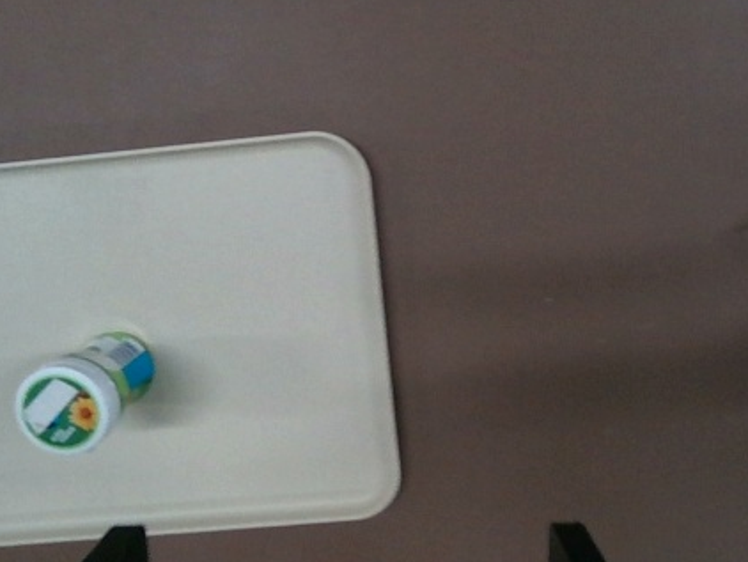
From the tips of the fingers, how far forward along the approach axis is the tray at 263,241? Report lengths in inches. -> 12.1 in
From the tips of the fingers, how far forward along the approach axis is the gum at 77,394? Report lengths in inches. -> 9.1 in
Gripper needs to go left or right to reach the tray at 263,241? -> Left
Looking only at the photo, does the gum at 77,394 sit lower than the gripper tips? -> No
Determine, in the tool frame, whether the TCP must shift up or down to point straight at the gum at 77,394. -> Down
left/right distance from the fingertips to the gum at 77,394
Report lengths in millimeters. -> 173 mm to the left
